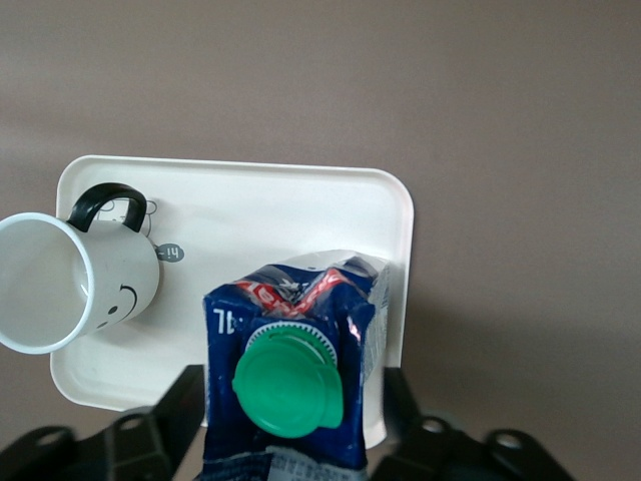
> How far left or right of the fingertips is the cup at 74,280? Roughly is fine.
20 centimetres to the left
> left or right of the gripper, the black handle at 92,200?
left
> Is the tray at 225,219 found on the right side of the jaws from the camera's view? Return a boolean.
false
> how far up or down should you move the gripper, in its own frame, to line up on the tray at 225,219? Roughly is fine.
6 centimetres up
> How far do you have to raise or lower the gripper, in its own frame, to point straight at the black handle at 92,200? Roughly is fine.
8 centimetres up
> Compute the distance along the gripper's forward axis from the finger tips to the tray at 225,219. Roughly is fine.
roughly 17 centimetres
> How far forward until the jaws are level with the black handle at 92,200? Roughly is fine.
roughly 11 centimetres
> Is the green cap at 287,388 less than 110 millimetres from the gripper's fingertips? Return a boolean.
true
